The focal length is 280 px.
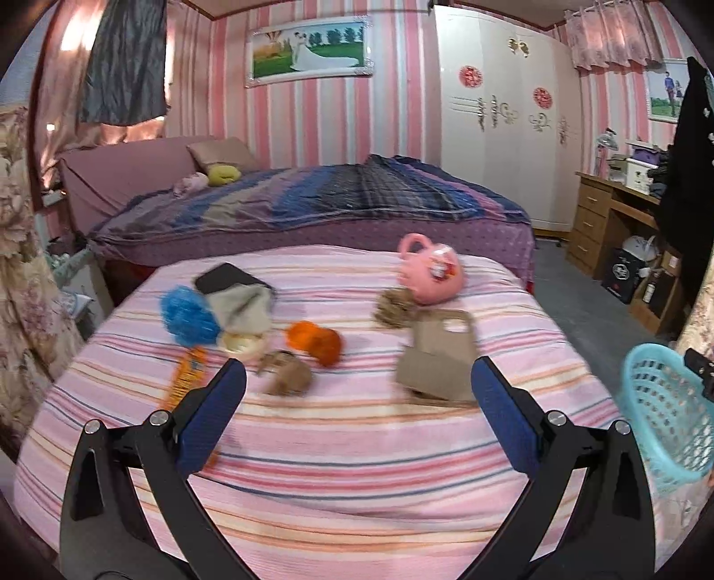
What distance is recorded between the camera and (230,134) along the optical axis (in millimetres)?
2452

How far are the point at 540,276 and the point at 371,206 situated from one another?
1.338 m

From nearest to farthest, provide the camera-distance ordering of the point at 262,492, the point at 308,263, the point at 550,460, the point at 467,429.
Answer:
the point at 550,460, the point at 262,492, the point at 467,429, the point at 308,263

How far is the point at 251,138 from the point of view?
98.18 inches

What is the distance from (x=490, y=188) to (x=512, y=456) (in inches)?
97.94

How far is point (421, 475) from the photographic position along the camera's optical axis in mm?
168

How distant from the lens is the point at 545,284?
144.1 cm

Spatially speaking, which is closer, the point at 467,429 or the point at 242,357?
the point at 467,429

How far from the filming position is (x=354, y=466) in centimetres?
17.9

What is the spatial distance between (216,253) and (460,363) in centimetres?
95.6

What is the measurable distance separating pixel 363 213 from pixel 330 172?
1.002m

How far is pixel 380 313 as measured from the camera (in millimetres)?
338

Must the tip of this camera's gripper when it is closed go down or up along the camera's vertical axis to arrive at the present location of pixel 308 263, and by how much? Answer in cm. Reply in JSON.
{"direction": "up", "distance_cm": 7.1}

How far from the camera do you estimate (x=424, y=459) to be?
181 mm

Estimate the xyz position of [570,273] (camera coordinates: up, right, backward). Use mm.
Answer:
(79, 1561, -1572)

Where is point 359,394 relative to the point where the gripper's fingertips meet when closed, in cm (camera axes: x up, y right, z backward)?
(-6.9, 0.3, -11.4)

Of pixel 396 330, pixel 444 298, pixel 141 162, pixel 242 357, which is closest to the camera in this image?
pixel 242 357

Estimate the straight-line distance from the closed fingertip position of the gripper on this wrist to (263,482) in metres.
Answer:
0.139

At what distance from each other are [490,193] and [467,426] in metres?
1.117

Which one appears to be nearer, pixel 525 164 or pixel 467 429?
pixel 467 429

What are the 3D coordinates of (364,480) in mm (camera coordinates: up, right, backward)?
(-146, 6, -168)

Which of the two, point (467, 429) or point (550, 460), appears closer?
point (550, 460)

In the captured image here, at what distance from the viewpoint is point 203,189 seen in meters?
1.530

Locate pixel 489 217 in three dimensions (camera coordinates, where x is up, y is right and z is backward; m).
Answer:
(0.233, 0.468, -0.874)

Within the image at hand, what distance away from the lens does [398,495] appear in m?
0.155

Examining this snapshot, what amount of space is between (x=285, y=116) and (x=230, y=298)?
2.767 meters

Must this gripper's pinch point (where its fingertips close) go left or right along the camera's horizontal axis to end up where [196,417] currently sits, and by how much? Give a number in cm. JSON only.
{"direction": "left", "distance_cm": 4.9}
